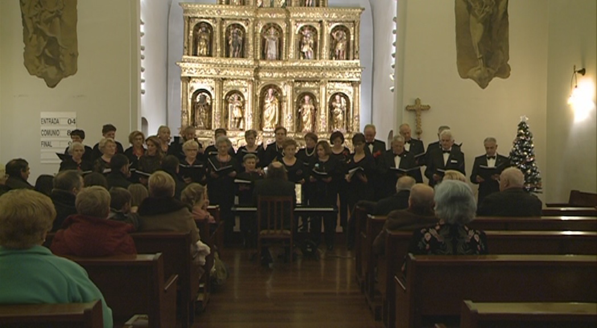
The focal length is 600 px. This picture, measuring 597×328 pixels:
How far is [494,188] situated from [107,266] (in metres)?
7.12

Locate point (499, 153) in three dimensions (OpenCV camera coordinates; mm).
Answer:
(3615, -189, 10820)

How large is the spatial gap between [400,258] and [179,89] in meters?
11.7

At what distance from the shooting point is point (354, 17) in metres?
14.9

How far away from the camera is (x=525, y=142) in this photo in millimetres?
9750

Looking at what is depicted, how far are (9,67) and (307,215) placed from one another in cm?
644

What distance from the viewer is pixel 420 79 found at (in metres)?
10.9

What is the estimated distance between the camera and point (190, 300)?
15.1 ft

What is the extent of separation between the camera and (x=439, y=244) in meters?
3.53

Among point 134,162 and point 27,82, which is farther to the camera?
point 27,82

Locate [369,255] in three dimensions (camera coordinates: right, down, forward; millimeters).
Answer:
(641, 830, 5461)

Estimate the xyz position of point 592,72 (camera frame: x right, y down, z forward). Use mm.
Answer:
(4247, -1318, 8680)

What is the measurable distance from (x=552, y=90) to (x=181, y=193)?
7508mm

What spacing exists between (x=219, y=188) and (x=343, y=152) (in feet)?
6.25

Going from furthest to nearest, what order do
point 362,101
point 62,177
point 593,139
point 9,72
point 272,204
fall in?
point 362,101
point 9,72
point 593,139
point 272,204
point 62,177

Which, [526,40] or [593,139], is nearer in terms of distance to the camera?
[593,139]

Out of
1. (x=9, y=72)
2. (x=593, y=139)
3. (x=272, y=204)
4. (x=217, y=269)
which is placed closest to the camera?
(x=217, y=269)

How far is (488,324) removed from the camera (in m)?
2.17

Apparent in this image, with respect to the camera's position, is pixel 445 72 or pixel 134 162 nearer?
pixel 134 162

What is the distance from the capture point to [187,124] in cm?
1459

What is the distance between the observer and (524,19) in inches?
429

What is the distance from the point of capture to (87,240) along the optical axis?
344cm

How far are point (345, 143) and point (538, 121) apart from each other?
16.0 ft
